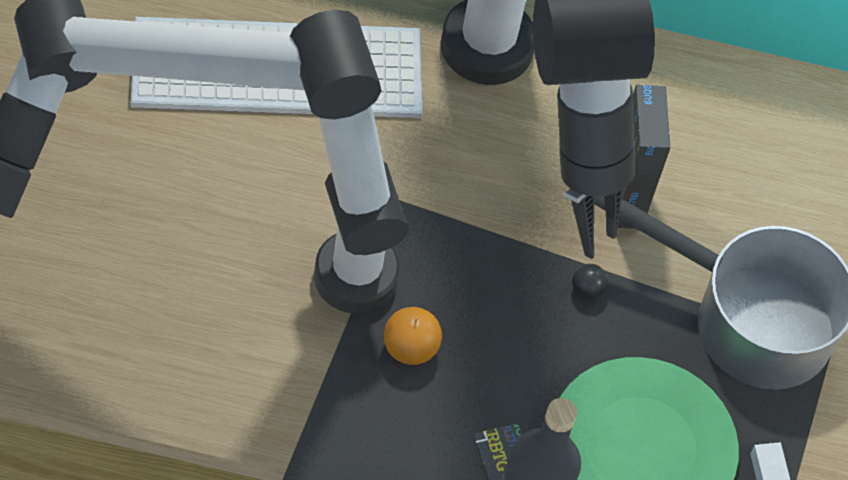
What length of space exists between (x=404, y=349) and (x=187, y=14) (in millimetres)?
562

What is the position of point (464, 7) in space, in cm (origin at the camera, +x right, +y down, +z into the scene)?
(5.1, -29.4, 289.4)

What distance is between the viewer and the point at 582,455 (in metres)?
2.617

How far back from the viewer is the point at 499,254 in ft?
9.031

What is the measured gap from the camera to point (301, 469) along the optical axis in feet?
8.467

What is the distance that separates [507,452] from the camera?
8.585 ft

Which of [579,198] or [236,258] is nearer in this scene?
[579,198]

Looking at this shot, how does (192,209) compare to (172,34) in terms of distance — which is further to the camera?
(192,209)

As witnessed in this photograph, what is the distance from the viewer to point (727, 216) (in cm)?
281.4

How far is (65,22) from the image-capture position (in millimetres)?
2438

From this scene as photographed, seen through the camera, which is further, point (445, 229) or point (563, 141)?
point (445, 229)

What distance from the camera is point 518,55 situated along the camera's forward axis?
2864 millimetres

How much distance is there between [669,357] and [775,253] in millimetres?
184

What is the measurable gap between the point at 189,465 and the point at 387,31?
799 millimetres

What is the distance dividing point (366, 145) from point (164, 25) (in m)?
0.245

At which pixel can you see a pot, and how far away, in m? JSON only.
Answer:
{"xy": [763, 300], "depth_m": 2.752}

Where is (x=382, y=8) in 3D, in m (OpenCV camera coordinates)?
(-0.053, -0.296, 2.924)

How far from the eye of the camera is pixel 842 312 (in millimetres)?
2701
